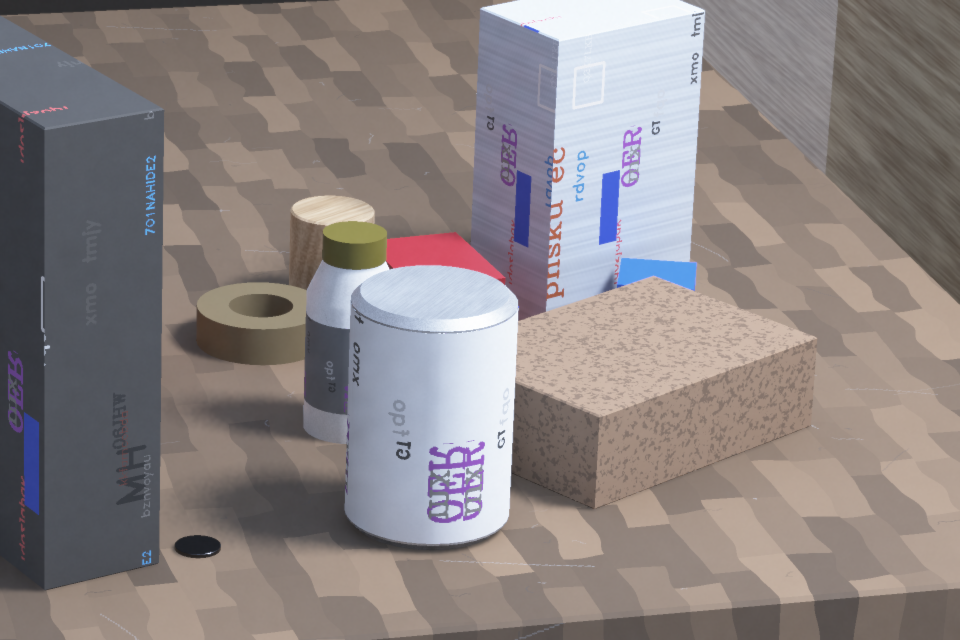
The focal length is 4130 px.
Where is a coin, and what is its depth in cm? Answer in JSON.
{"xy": [197, 546], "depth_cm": 181.8}
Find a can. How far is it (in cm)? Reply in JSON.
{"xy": [430, 406], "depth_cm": 179.9}
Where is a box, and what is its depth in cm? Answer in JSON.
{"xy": [651, 389], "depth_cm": 189.0}
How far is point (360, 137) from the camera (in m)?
2.345
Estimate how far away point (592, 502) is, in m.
1.876
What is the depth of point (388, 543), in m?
1.831
